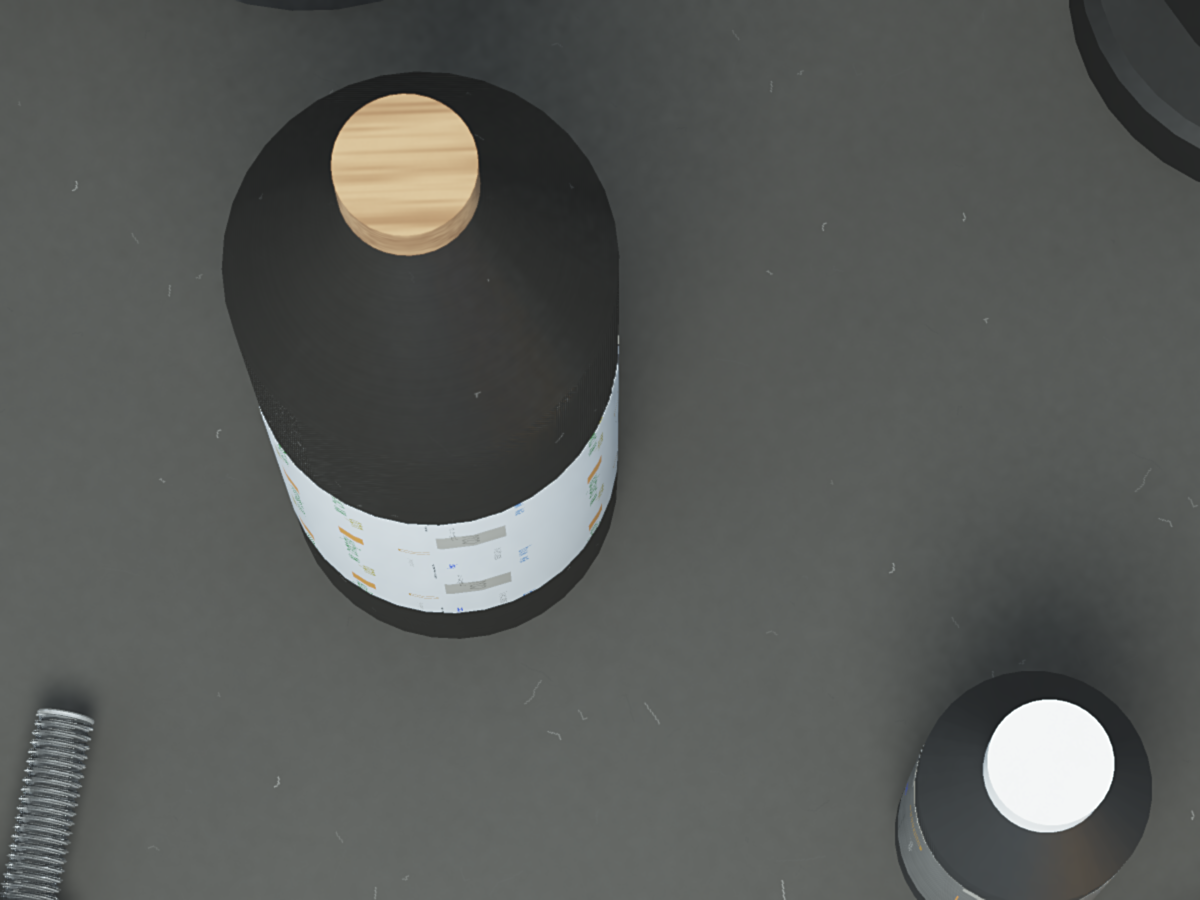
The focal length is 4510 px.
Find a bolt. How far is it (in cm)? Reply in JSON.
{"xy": [47, 805], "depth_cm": 118.9}
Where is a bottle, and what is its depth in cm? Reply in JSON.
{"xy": [1024, 794], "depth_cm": 107.2}
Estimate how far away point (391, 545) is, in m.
1.096
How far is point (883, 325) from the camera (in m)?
1.234
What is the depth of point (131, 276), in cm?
123.8
